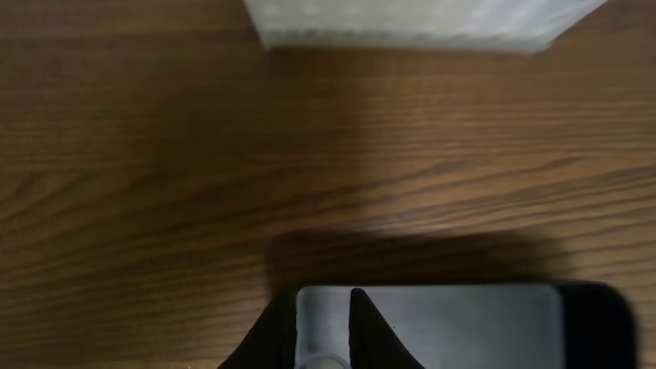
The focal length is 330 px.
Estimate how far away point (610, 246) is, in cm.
21.1
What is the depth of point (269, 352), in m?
0.068
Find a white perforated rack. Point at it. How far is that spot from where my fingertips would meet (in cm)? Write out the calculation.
Where the fingertips would meet: at (322, 308), depth: about 9.7 cm
White perforated rack: at (479, 25), depth: about 19.6 cm
Ahead = object depth - fingertip depth = 19.6 - 9.7 = 9.9 cm
Right of the fingertips: about 9.3 cm
Down from the fingertips: about -13.1 cm
Total distance = sqrt(ahead^2 + right^2 + down^2) = sqrt(9.9^2 + 9.3^2 + (-13.1)^2) = 18.9 cm
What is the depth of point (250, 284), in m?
0.211
